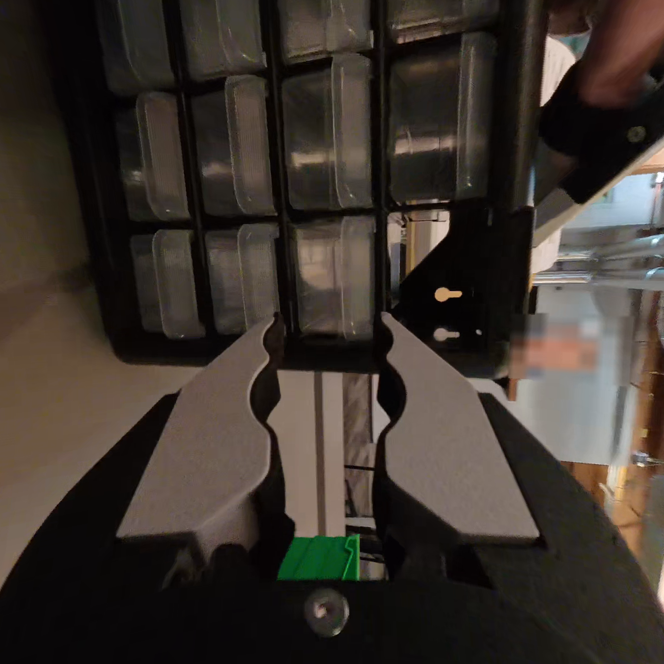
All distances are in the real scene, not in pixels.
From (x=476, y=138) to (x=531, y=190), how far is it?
29 millimetres

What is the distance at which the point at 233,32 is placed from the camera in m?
0.163

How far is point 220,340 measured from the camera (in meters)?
0.199

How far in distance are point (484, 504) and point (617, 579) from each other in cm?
2.0

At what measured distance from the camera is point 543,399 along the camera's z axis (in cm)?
440.6

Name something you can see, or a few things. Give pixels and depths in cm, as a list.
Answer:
- drawer (330, 277): 17.7 cm

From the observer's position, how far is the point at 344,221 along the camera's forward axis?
0.171m

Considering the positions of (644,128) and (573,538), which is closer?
(573,538)

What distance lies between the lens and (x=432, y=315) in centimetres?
19.0

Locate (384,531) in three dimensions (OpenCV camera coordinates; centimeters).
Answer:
(1.1, 4.2, 7.5)

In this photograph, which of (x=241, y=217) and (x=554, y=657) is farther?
(x=241, y=217)

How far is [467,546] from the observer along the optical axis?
6.0 cm

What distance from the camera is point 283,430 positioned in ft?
1.527

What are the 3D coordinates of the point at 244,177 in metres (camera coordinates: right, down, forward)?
(-0.039, -0.069, 0.173)

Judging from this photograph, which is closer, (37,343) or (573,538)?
(573,538)

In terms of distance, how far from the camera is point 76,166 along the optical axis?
0.190m

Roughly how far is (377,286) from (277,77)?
0.099 meters

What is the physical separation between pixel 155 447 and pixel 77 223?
0.174 m
